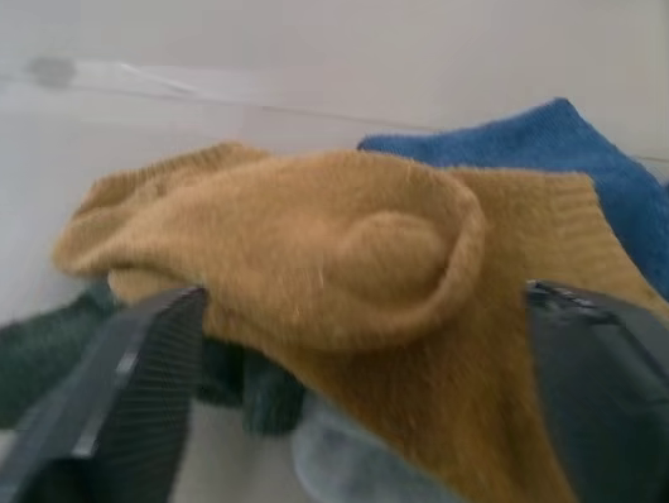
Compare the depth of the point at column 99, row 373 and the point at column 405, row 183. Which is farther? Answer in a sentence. Given the point at column 99, row 373 and the point at column 405, row 183, the farther one from the lens is the point at column 405, row 183.
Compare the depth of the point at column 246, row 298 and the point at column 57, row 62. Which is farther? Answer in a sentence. Given the point at column 246, row 298 and the point at column 57, row 62, the farther one from the lens is the point at column 57, row 62.
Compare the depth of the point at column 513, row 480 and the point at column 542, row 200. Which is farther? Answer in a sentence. Given the point at column 513, row 480 and the point at column 542, row 200, the farther one from the lens is the point at column 542, row 200.
